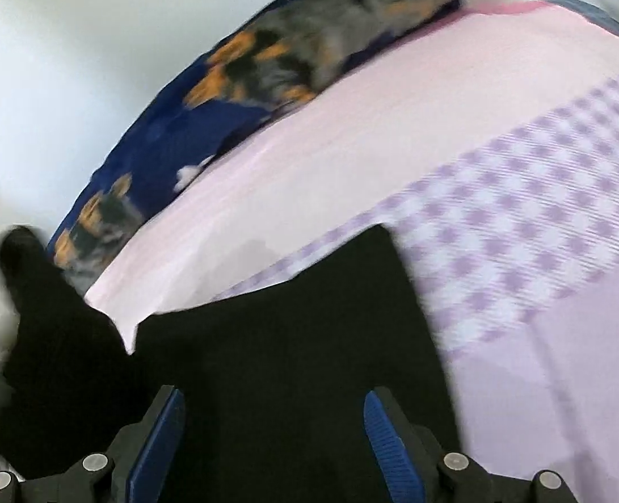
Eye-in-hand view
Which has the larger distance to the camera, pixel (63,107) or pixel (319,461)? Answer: I'd go with pixel (63,107).
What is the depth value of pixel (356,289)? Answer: Pixel (356,289) sits about 21.5 cm away.
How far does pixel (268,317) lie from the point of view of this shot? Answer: Looks like 23.3 cm.
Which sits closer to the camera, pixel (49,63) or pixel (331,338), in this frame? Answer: Going with pixel (331,338).
